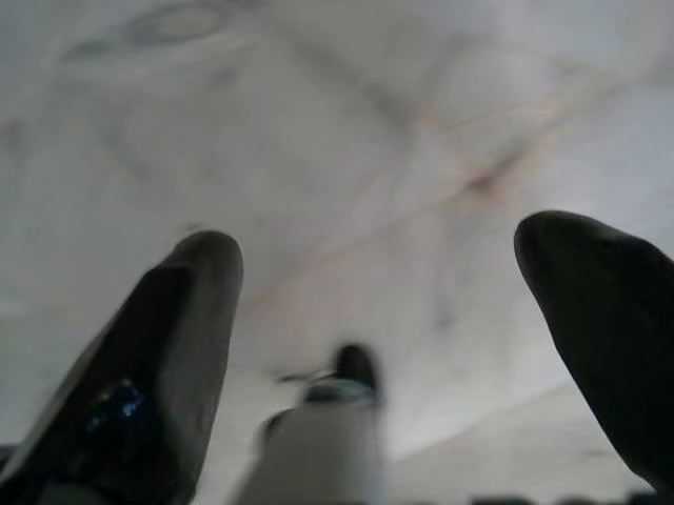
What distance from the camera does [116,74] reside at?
2.595ft

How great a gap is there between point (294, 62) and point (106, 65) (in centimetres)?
36.2

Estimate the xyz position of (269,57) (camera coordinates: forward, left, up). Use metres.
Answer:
(0.757, 0.122, 0.348)

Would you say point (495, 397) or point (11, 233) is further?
point (11, 233)

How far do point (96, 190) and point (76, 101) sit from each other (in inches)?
7.18

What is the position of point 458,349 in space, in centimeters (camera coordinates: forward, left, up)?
(61.5, -17.6, -14.4)

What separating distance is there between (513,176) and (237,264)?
62.0cm

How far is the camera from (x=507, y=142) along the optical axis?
64.9 cm

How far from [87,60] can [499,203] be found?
79.2cm

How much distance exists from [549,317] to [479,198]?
1.896ft

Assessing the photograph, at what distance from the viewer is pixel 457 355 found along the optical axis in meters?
0.614

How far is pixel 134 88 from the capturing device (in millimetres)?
784

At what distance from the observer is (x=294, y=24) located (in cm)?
75.7

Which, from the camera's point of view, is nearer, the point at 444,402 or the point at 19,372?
the point at 444,402

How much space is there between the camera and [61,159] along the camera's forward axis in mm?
787

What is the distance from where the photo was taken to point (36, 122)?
801 millimetres

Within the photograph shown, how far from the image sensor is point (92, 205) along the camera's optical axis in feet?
2.524

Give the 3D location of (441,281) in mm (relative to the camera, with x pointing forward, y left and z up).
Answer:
(631, -155, -46)

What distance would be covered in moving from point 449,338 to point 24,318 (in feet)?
2.417

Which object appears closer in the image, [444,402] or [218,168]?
[444,402]

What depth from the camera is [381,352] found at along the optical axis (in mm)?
634
